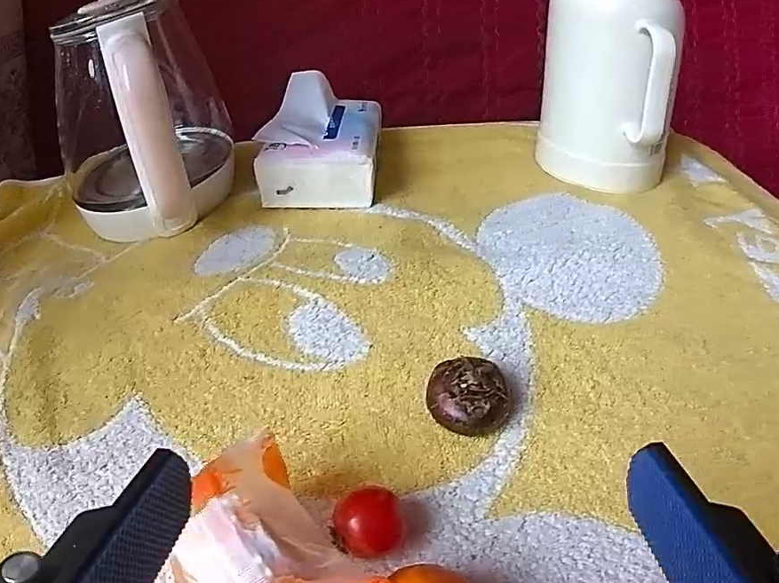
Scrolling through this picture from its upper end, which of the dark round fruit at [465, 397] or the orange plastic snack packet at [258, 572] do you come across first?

the dark round fruit

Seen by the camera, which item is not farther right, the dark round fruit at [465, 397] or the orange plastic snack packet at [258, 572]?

the orange plastic snack packet

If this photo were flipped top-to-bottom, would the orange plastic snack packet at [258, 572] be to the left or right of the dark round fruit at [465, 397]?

left

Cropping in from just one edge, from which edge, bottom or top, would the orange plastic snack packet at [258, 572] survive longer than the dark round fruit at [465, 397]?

top

